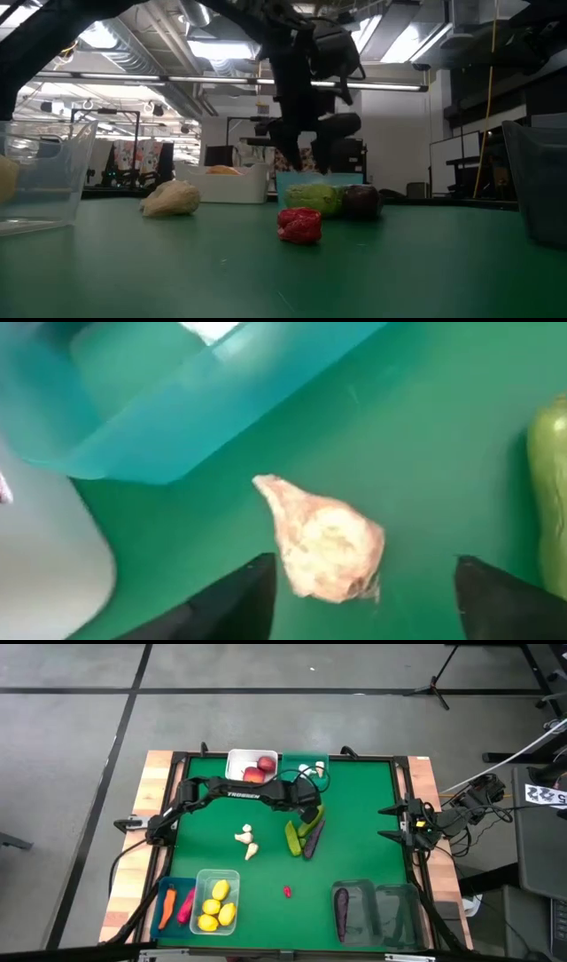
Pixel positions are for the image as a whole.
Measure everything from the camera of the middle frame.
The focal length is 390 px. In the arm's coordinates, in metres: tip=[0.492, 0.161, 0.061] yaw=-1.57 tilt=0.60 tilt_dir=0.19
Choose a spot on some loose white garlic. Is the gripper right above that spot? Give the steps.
Loose white garlic: pixel (323, 542)
Spot straight below the gripper: (360, 580)
Error right in the picture ≈ -0.012 m
Error up in the picture ≈ 0.013 m
Picture right, in the arm's axes = (cos(yaw), sin(yaw)) = (cos(-1.57), sin(-1.57)) = (0.001, -1.000)
Picture up, in the arm's axes = (-sin(yaw), cos(yaw)) = (1.000, 0.001)
Move = error right × picture right + error up × picture up = -0.012 × (0.001, -1.000) + 0.013 × (1.000, 0.001) = (0.013, 0.012) m
Goal = tip + move = (0.492, 0.161) + (0.013, 0.012) = (0.505, 0.173) m
Distance to move = √(0.013² + 0.012²) = 0.018 m
Lined up (within 0.02 m)? 0.018 < 0.02, so yes
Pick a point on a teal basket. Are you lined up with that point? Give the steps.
Teal basket: pixel (221, 396)
Spot straight below the gripper: (360, 580)
Error right in the picture ≈ -0.052 m
Error up in the picture ≈ 0.072 m
Picture right, in the arm's axes = (cos(yaw), sin(yaw)) = (cos(-1.57), sin(-1.57)) = (0.001, -1.000)
Picture up, in the arm's axes = (-sin(yaw), cos(yaw)) = (1.000, 0.001)
Move = error right × picture right + error up × picture up = -0.052 × (0.001, -1.000) + 0.072 × (1.000, 0.001) = (0.072, 0.052) m
Goal = tip + move = (0.492, 0.161) + (0.072, 0.052) = (0.564, 0.213) m
Distance to move = √(0.072² + 0.052²) = 0.089 m
Lined up (within 0.02 m)? 0.089 ≥ 0.02, so no
